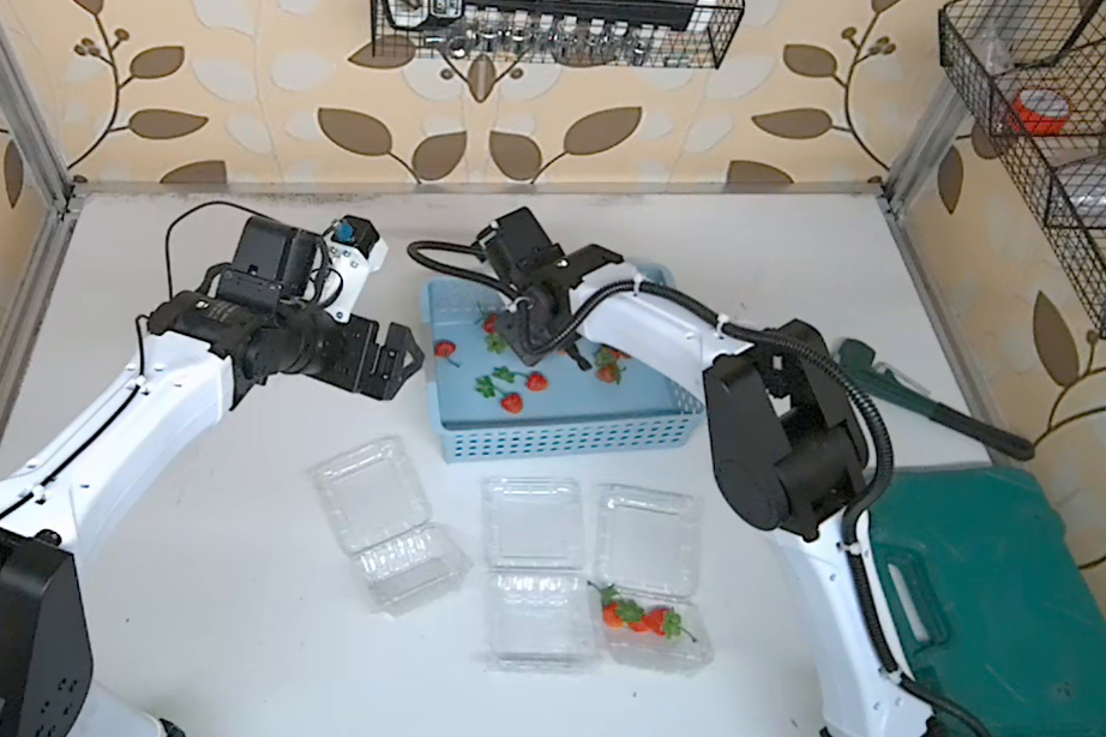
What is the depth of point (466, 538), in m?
0.915
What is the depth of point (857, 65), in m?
1.119
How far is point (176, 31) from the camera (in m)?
1.087
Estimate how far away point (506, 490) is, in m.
0.951
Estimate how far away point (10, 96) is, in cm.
114.8
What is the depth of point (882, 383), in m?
1.020
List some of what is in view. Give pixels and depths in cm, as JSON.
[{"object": "red tape roll", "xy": [1035, 112], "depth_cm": 82.9}, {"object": "black white tool set", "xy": [478, 0], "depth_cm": 87.7}]
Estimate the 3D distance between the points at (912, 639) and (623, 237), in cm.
59.8
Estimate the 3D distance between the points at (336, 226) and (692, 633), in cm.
50.4
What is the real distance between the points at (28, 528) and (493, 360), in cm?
66.1
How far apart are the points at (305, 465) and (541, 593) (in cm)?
28.0
